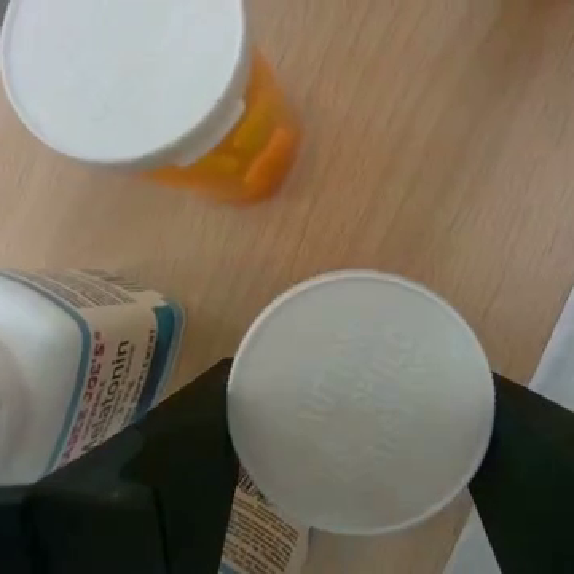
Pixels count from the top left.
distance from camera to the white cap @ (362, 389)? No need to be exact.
Approx. 8 cm

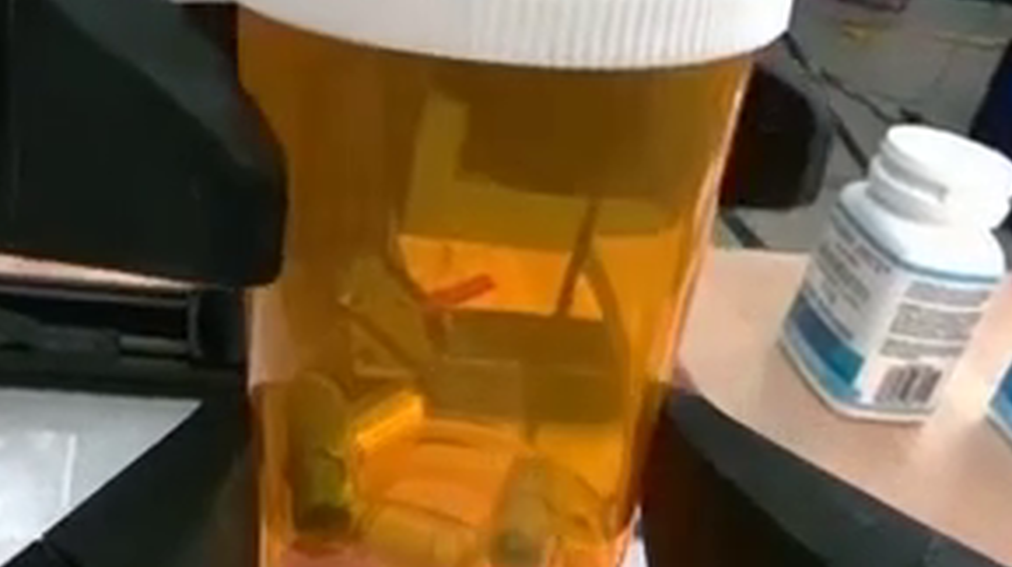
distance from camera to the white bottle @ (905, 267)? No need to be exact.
Approx. 32 cm

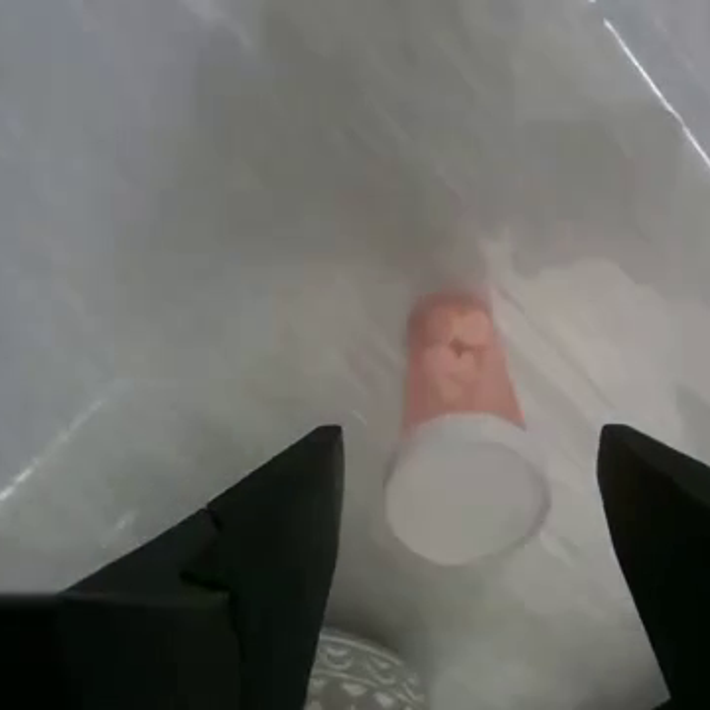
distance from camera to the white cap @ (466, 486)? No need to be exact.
Approx. 10 cm

